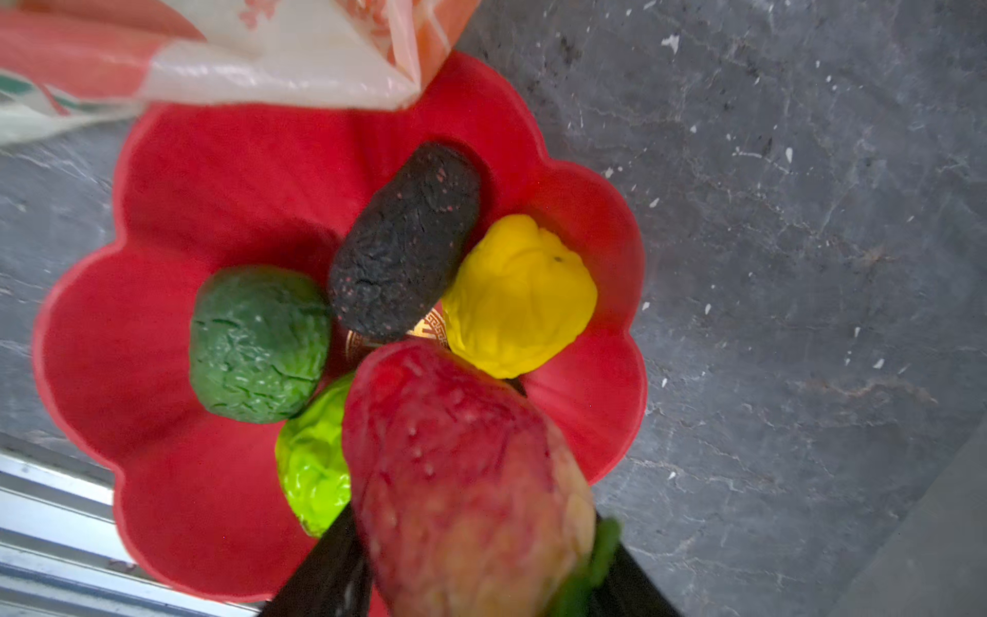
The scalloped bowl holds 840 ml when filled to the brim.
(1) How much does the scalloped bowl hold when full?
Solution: 840 ml
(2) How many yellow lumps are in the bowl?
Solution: Just one
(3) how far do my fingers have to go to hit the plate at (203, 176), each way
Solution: Left 4.0 in, up 2.8 in, forward 3.1 in.
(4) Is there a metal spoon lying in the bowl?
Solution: No, there isn't
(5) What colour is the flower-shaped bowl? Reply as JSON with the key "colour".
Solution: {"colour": "red"}
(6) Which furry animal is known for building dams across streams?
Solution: The beaver
